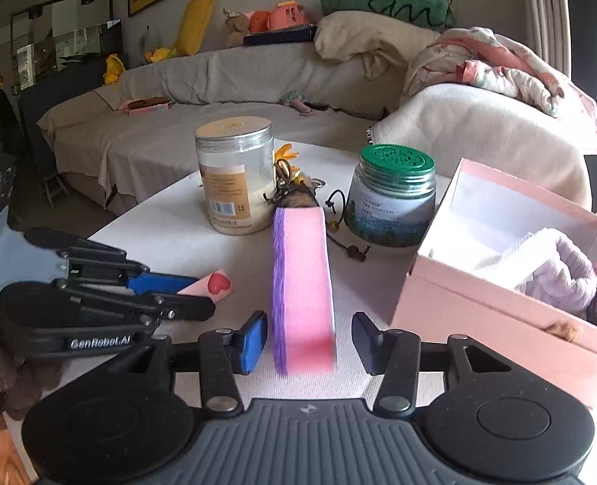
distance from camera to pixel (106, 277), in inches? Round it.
7in

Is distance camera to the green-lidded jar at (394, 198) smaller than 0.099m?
no

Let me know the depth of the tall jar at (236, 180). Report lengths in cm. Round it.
25cm

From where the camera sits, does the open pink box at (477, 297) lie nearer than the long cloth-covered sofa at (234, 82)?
yes

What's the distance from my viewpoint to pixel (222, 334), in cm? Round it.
9cm

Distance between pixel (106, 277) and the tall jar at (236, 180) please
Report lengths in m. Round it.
0.14m

